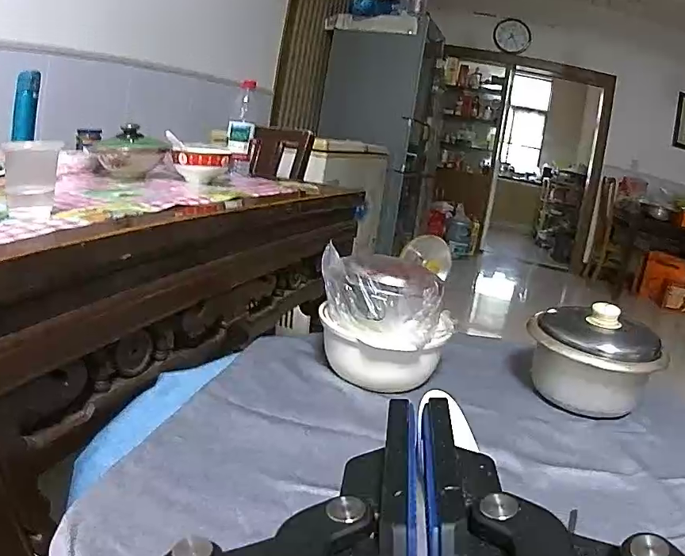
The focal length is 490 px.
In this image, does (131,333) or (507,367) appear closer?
(131,333)

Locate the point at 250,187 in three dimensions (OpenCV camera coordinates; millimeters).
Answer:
(-173, -167, 882)

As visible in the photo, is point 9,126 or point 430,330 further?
point 9,126

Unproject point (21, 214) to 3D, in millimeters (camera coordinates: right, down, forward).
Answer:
(-360, -71, 454)

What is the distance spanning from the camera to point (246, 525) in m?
0.368

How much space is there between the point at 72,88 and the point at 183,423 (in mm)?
1349

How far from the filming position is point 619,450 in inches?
19.95

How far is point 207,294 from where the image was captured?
24.73 inches

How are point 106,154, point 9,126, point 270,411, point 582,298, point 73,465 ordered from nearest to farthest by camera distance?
point 73,465
point 270,411
point 106,154
point 9,126
point 582,298

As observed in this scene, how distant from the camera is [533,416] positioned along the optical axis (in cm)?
58.8

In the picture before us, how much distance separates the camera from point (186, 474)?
41.7 centimetres

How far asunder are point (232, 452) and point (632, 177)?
4772mm

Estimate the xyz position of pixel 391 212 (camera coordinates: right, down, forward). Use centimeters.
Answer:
(30.4, -41.4, 305.2)

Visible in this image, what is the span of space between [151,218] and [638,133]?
4.793 meters

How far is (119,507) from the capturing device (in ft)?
1.163

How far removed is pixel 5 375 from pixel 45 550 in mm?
210

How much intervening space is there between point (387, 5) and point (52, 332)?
3.167 meters

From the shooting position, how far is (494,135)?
457.9cm

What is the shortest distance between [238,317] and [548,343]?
17.63 inches

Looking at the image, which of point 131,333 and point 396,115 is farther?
point 396,115

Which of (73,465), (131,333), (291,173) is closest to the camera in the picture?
(73,465)

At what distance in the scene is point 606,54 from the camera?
388.4 centimetres

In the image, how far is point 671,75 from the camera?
366.9 cm
